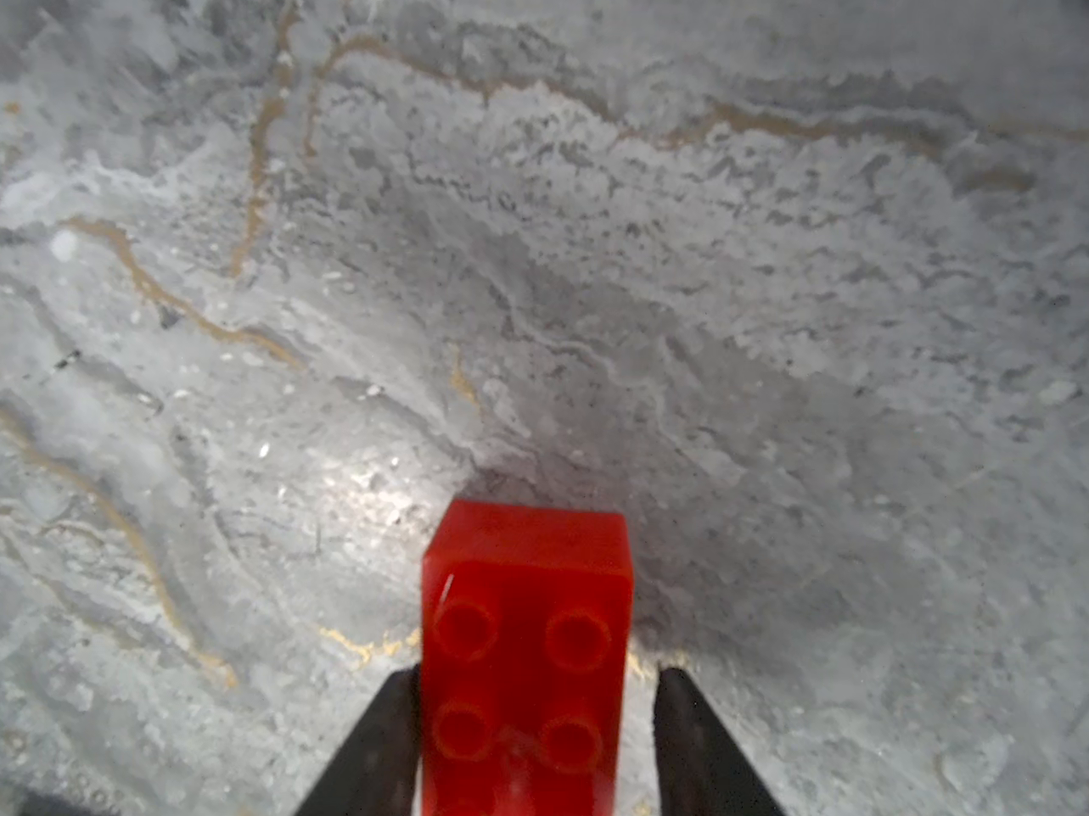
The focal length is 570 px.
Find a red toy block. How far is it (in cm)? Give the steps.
Pixel: (524, 572)
Endpoints: (421, 699), (621, 704)
Size in the image = √((621 - 421)² + (704 - 699)²) = 200 px
Real size ≈ 3.0 cm
Depth = focal length × real size / size in the image = 570 × 3.0 / 200 = 8.6 cm
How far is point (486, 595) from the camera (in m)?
0.083
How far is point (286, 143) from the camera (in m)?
0.093
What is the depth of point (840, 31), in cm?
8.7
